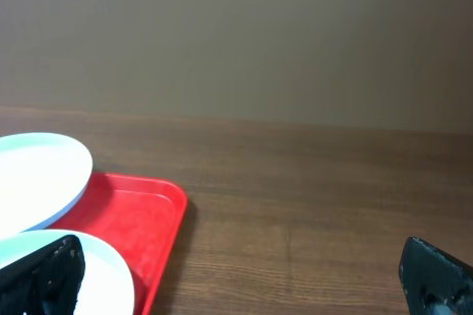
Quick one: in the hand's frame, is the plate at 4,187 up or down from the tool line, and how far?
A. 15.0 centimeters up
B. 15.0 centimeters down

B

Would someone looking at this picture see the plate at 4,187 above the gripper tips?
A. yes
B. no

A

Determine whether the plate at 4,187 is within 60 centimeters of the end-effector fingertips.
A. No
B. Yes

B

